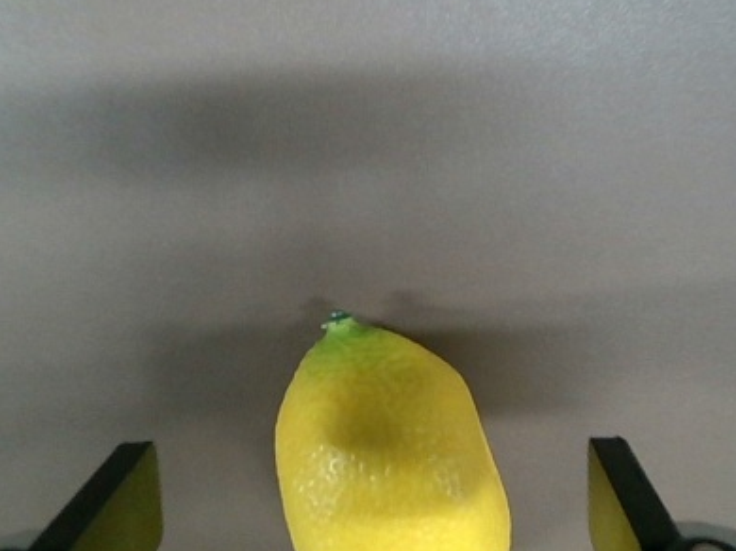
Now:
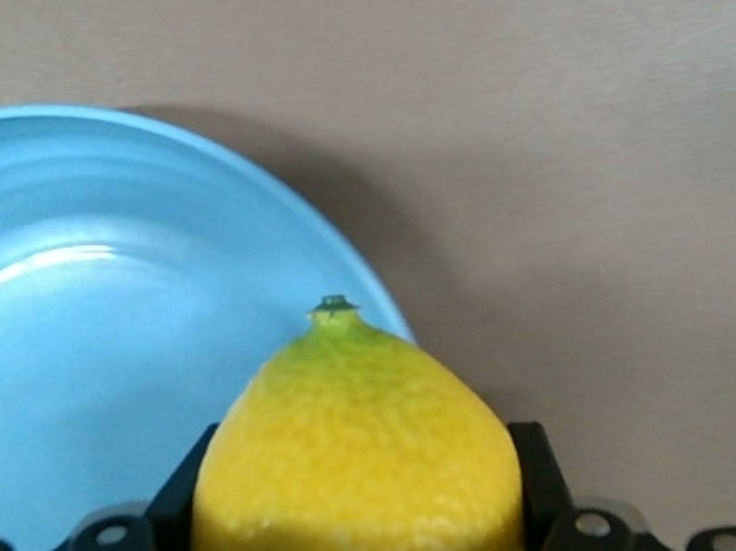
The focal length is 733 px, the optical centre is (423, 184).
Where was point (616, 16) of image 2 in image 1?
out of view
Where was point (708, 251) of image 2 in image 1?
out of view
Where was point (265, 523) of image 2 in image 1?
moved
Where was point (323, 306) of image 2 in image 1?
moved
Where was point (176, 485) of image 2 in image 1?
on the gripper
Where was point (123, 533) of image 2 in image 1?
on the gripper
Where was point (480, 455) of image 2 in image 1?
moved
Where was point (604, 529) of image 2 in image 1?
on the gripper
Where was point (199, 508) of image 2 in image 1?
on the gripper
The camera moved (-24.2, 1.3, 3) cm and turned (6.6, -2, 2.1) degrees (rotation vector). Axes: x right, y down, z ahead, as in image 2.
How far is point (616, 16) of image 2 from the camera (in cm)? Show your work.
In image 1: out of view, so can't triangulate
Estimated depth ≈ 19.4 cm
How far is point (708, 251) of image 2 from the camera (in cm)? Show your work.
In image 1: out of view, so can't triangulate
Estimated depth ≈ 19.8 cm
